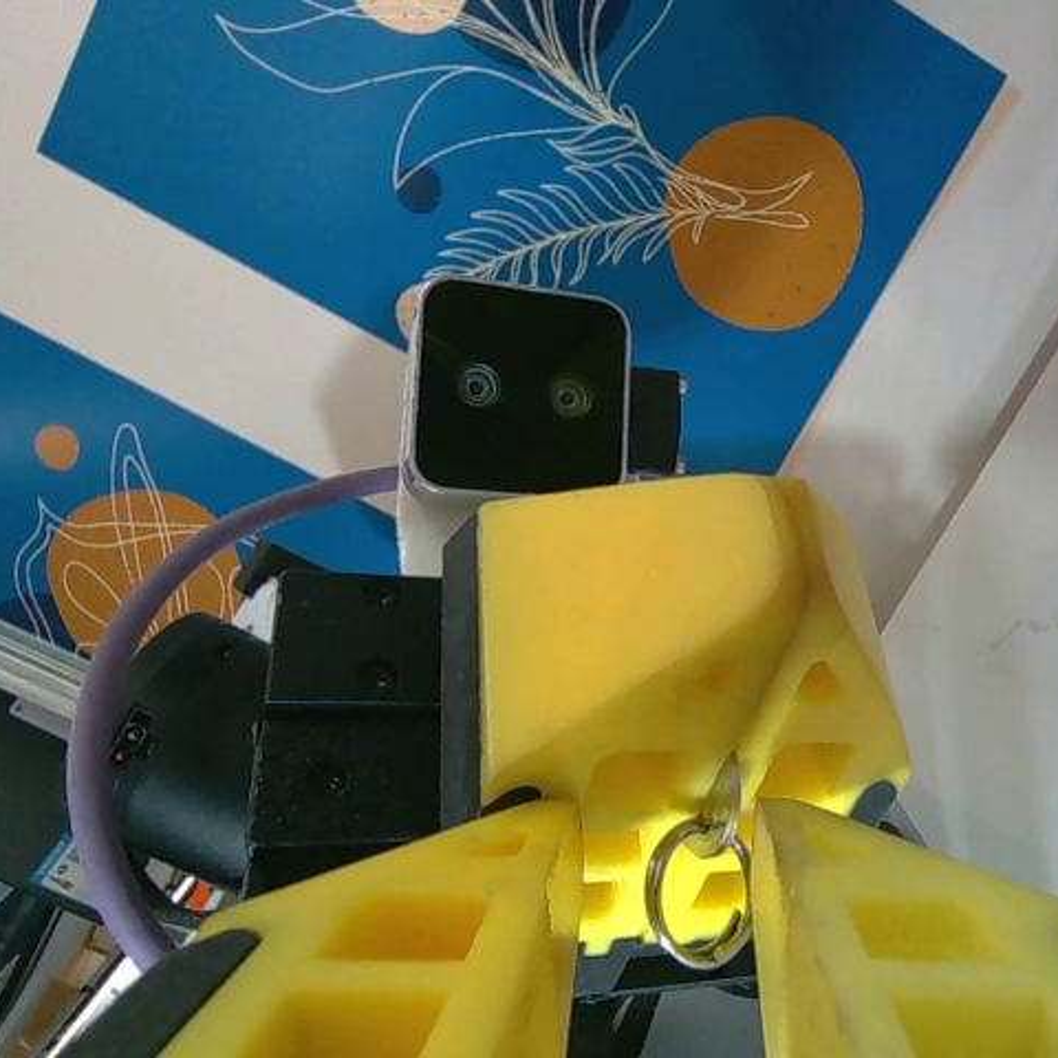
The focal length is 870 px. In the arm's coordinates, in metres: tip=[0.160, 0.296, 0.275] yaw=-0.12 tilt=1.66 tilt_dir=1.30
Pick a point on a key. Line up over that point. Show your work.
Key: at (726, 794)
Spot straight below the gripper: (667, 838)
Offset right in the image ≈ 0.007 m
Offset up in the image ≈ 0.002 m
Image right, in the arm's axes = (cos(yaw), sin(yaw)) = (cos(-0.12), sin(-0.12)) = (0.993, -0.120)
Image up, in the arm's axes = (-sin(yaw), cos(yaw)) = (0.120, 0.993)
Move = offset right × image right + offset up × image up = 0.007 × (0.993, -0.120) + 0.002 × (0.120, 0.993) = (0.007, 0.001) m
Goal = tip + move = (0.160, 0.296) + (0.007, 0.001) = (0.167, 0.297) m
Distance to move = √(0.007² + 0.001²) = 0.007 m
Lined up before moving (within 0.02 m)? 0.007 < 0.02, so yes
